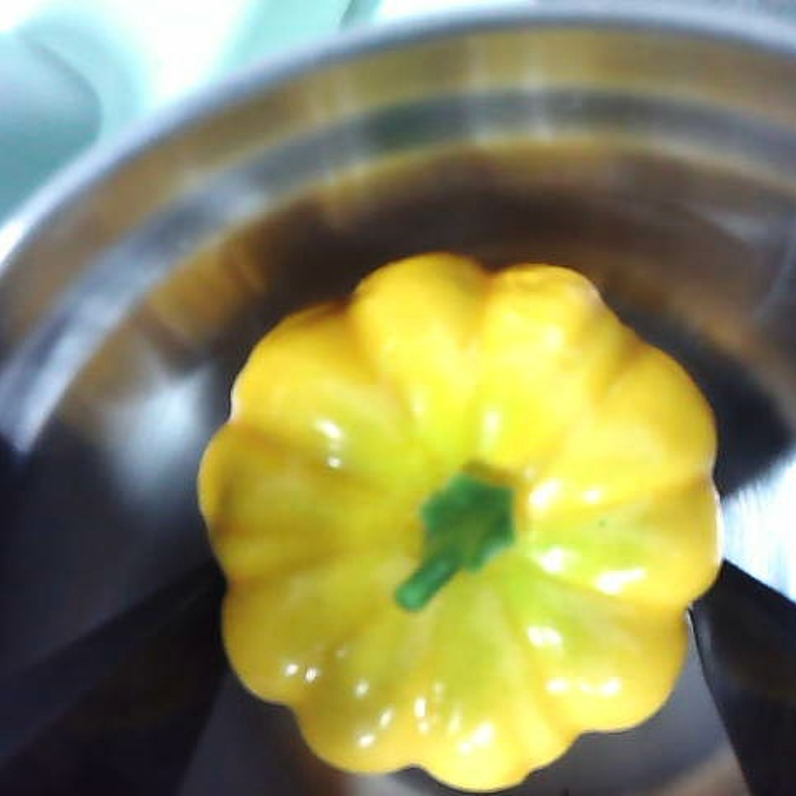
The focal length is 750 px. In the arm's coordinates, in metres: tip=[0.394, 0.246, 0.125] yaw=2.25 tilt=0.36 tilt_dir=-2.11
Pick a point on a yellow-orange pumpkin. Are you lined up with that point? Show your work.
Yellow-orange pumpkin: pixel (466, 513)
Spot straight below the gripper: (468, 575)
Error right in the image ≈ 0.002 m
Error up in the image ≈ 0.015 m
Image right, in the arm's axes = (cos(yaw), sin(yaw)) = (cos(2.25), sin(2.25)) = (-0.628, 0.778)
Image up, in the arm's axes = (-sin(yaw), cos(yaw)) = (-0.778, -0.628)
Move = error right × image right + error up × image up = 0.002 × (-0.628, 0.778) + 0.015 × (-0.778, -0.628) = (-0.013, -0.008) m
Target = tip + move = (0.394, 0.246) + (-0.013, -0.008) = (0.381, 0.238) m
Distance to move = √((-0.013)² + (-0.008)²) = 0.015 m
Lined up (within 0.02 m)? 0.015 < 0.02, so yes
